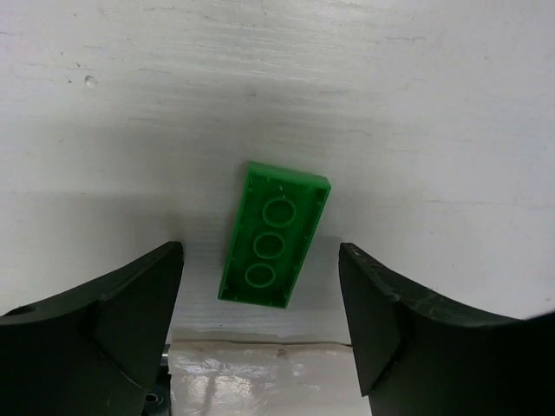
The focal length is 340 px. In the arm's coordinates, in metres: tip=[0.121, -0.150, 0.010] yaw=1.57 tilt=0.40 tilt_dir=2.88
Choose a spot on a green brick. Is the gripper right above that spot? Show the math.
Green brick: at (276, 235)
Spot straight below the gripper: (258, 249)
Gap right in the image ≈ 0.007 m
Gap up in the image ≈ 0.012 m
Image right, in the arm's axes = (cos(yaw), sin(yaw)) = (cos(1.57), sin(1.57)) = (0.001, 1.000)
Image up, in the arm's axes = (-sin(yaw), cos(yaw)) = (-1.000, 0.001)
Move = gap right × image right + gap up × image up = 0.007 × (0.001, 1.000) + 0.012 × (-1.000, 0.001) = (-0.012, 0.007) m
New position = tip + move = (0.121, -0.150) + (-0.012, 0.007) = (0.109, -0.143) m
Distance to move = √((-0.012)² + 0.007²) = 0.014 m
Lined up (within 0.02 m)? 0.014 < 0.02, so yes
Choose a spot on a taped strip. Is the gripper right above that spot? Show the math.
Taped strip: at (270, 373)
Spot straight below the gripper: (258, 249)
Gap right in the image ≈ 0.004 m
Gap up in the image ≈ -0.088 m
Image right, in the arm's axes = (cos(yaw), sin(yaw)) = (cos(1.57), sin(1.57)) = (0.001, 1.000)
Image up, in the arm's axes = (-sin(yaw), cos(yaw)) = (-1.000, 0.001)
Move = gap right × image right + gap up × image up = 0.004 × (0.001, 1.000) + (-0.088) × (-1.000, 0.001) = (0.088, 0.004) m
New position = tip + move = (0.121, -0.150) + (0.088, 0.004) = (0.209, -0.146) m
Distance to move = √(0.088² + 0.004²) = 0.088 m
Lined up (within 0.02 m)? 0.088 ≥ 0.02, so no
